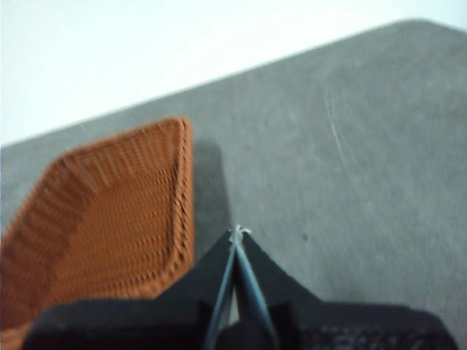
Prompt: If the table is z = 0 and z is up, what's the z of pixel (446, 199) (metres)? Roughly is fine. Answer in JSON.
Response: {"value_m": 0.00}

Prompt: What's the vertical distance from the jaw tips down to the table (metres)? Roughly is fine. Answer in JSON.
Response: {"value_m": 0.14}

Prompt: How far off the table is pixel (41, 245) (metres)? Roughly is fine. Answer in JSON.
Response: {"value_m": 0.04}

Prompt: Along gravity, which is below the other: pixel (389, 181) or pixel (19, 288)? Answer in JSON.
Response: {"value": "pixel (389, 181)"}

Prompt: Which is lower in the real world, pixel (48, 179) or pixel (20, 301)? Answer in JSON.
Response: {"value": "pixel (20, 301)"}

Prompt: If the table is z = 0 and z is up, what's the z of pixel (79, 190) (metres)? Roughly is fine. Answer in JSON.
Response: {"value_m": 0.03}

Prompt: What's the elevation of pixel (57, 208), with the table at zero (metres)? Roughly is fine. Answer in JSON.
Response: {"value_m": 0.04}

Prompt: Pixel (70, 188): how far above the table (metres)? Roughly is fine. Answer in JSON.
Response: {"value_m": 0.04}

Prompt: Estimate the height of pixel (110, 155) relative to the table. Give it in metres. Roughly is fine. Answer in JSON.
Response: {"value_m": 0.05}

